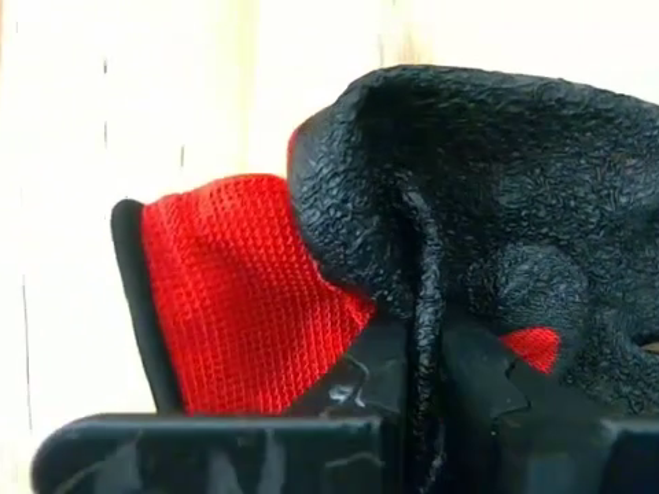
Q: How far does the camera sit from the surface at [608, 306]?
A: roughly 98mm
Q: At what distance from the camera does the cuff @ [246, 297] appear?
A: roughly 93mm
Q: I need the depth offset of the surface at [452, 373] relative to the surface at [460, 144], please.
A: roughly -22mm
